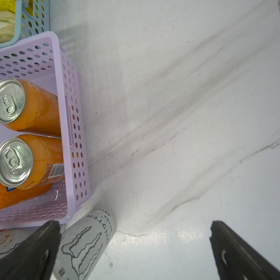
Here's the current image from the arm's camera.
Comparing the Monster can near x=84, y=245 and the table near x=183, y=121, the more distant object is the table.
The distance from the table near x=183, y=121 to the Monster can near x=84, y=245 is 0.217 m.
In the comparison between the surface at x=84, y=31 and the surface at x=19, y=83, the closer to the camera is the surface at x=19, y=83.
Along the camera's viewing axis, the surface at x=164, y=141 is 0.270 m out.
